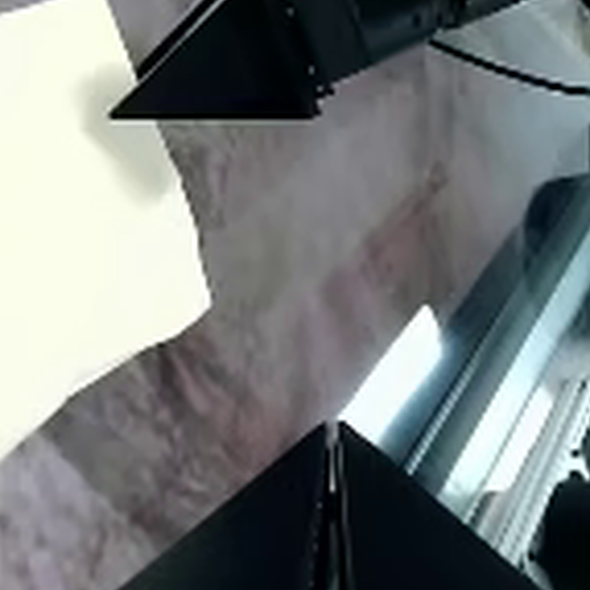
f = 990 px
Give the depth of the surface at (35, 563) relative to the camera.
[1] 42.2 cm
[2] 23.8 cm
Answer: 1
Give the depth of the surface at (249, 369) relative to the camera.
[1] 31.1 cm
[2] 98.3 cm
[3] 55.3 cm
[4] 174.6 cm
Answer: 3
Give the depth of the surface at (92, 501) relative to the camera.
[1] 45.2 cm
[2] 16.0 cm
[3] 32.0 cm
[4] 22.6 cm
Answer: 1
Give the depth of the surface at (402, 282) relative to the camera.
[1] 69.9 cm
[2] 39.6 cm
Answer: 1
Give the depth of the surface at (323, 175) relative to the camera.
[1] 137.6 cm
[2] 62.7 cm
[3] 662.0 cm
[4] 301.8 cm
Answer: 2
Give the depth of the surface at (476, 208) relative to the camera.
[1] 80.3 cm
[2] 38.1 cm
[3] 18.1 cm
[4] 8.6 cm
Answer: 1
